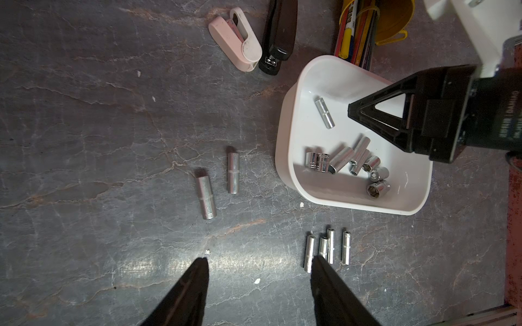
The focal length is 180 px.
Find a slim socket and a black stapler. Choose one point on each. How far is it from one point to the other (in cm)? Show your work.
Slim socket: at (205, 195), depth ≈ 21.4 cm
Black stapler: at (281, 19), depth ≈ 22.0 cm
Gap across the image ≈ 21.7 cm
Depth gap = 22.0 - 21.4 = 0.6 cm
Straight-line distance = √(gap across the image² + depth gap²) = √(21.7² + 0.6²) = 21.7 cm
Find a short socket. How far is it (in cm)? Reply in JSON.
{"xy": [378, 189], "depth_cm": 30.3}
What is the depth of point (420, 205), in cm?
27.2
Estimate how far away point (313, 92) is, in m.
0.28
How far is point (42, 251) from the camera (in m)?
0.18
